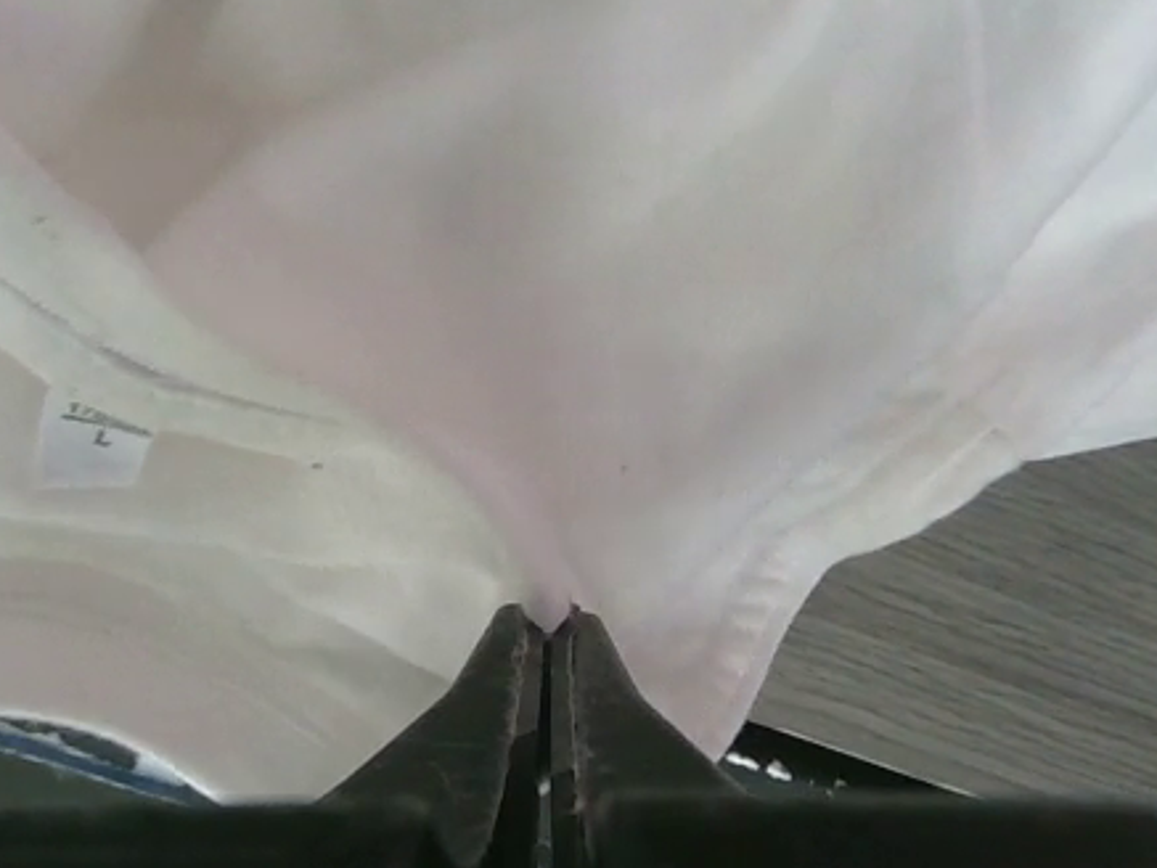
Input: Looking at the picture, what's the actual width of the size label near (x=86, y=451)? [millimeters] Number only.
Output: 15
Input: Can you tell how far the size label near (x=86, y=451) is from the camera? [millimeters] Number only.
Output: 154
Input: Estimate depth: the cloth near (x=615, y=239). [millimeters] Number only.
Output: 155
